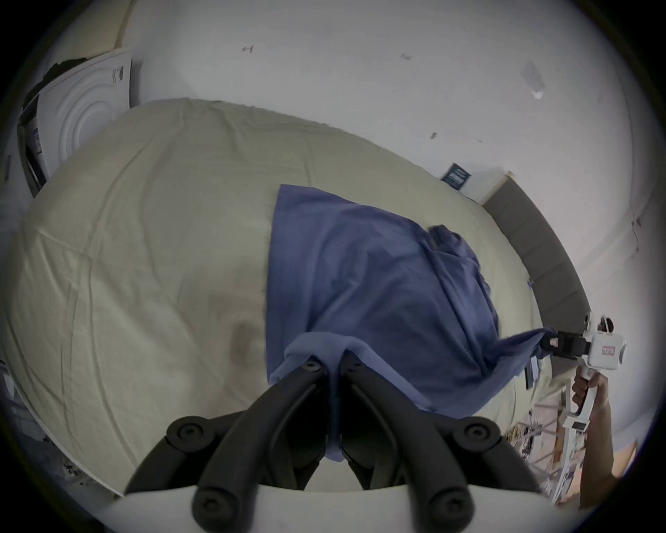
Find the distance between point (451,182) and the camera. 101.8 centimeters.
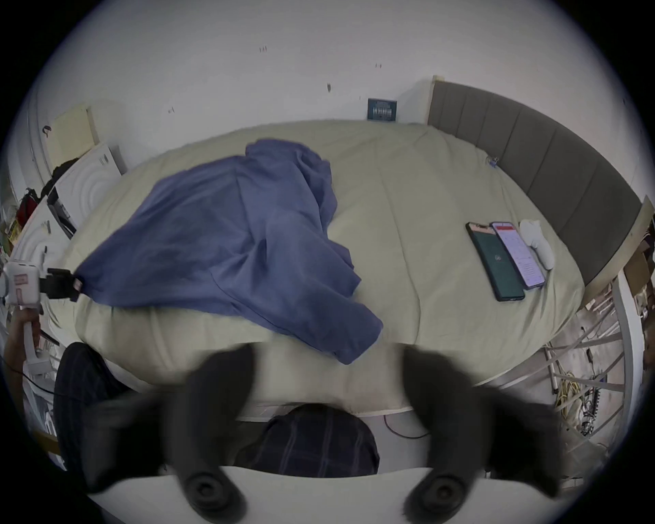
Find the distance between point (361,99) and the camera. 83.7 centimeters.
